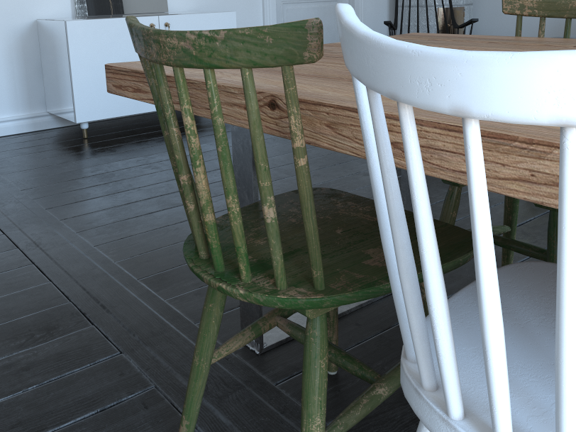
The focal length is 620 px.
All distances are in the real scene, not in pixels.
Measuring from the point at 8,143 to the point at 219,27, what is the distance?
1.55 m

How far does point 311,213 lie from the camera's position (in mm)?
832

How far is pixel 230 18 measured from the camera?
4.17 metres

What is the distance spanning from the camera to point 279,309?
4.22 feet

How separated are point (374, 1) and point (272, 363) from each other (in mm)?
4923

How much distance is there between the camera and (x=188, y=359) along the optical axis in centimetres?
155

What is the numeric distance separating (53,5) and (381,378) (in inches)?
146

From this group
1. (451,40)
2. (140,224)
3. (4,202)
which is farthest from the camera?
(4,202)

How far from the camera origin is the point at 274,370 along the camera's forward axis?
4.95 feet

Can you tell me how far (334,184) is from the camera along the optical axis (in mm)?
2831

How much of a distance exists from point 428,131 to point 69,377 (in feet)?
3.81

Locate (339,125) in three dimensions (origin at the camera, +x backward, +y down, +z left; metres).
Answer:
(-0.77, -0.11, -0.06)

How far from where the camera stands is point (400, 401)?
140 cm

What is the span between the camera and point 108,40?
3676mm

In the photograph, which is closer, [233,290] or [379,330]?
[233,290]

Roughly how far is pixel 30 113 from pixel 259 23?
1974 millimetres

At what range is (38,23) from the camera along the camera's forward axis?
152 inches

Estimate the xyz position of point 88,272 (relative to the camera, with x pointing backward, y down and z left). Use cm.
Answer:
(-201, 18, 63)

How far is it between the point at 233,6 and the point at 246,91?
4328 millimetres

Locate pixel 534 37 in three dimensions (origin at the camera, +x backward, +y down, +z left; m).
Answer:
(-1.58, -0.46, -0.63)

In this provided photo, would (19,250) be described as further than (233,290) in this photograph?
Yes

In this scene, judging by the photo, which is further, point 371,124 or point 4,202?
point 4,202

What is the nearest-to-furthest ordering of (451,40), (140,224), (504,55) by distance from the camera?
(504,55) < (451,40) < (140,224)
